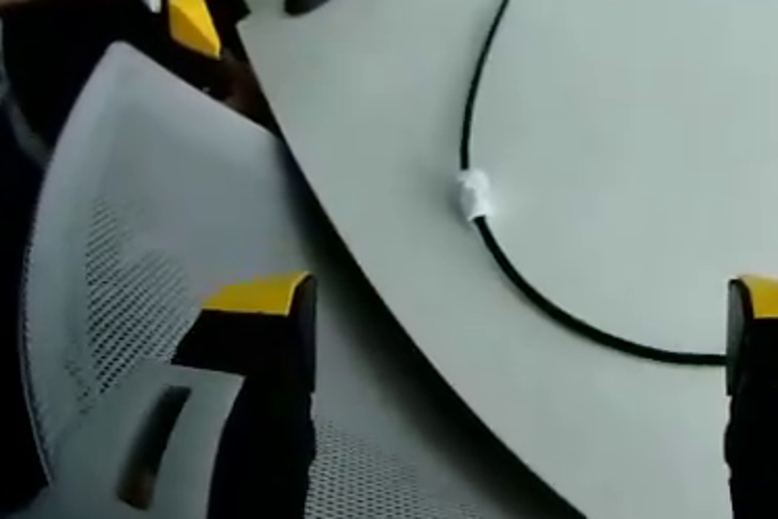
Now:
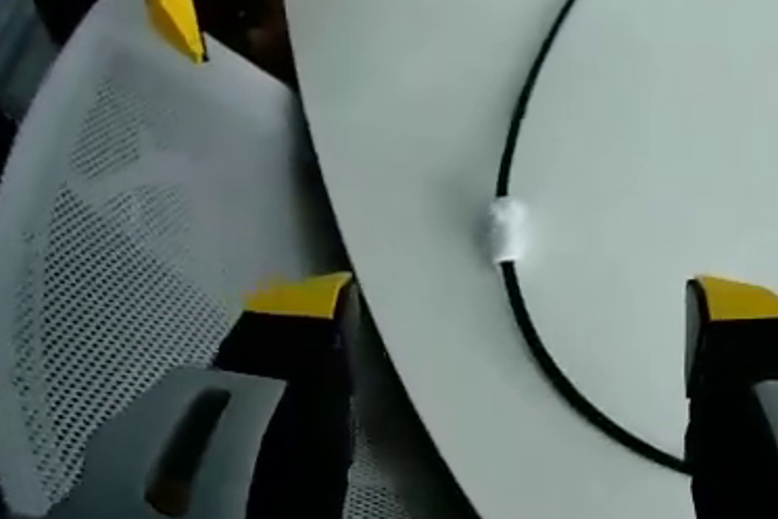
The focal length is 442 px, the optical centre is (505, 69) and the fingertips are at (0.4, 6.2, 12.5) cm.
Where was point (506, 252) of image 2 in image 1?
[476, 210]
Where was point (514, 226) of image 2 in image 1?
[480, 190]
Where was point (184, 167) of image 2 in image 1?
[192, 189]
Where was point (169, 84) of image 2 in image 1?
[169, 125]
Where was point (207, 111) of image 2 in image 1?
[200, 151]
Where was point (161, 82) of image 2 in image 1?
[161, 124]
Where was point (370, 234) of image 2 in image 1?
[358, 213]
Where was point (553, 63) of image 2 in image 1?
[493, 63]
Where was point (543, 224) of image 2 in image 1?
[505, 186]
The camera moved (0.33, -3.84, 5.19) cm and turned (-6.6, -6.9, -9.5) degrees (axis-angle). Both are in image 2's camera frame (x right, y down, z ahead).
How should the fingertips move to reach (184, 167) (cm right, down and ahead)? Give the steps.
Match in image 1: (192, 189)
Lens distortion: too large to triangulate
Estimated depth ≈ 20.0 cm
Right of the camera ≈ -18.4 cm
Down from the camera ≈ 5.7 cm
From the fingertips = (right, down, depth) − fingertips = (-18.4, 5.7, 20.0) − (0.4, 6.2, 12.5) = (-18.8, -0.5, 7.5) cm
Between the fingers? no
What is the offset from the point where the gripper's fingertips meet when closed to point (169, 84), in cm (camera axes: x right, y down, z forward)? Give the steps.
Match in image 1: (169, 125)
Lens distortion: too large to triangulate
Estimated depth ≈ 22.2 cm
Right of the camera ≈ -21.4 cm
Down from the camera ≈ 1.0 cm
From the fingertips = (right, down, depth) − fingertips = (-21.4, 1.0, 22.2) − (0.4, 6.2, 12.5) = (-21.8, -5.2, 9.7) cm
Between the fingers? no
